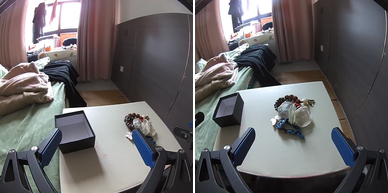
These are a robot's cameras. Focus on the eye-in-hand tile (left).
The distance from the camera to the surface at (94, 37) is 1339 millimeters.
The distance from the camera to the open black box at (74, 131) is 291 millimeters.
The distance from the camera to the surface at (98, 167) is 190 millimeters.
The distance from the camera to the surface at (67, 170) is 173 millimeters.
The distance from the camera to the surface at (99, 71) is 1710 millimeters.
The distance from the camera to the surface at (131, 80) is 1148 millimeters.
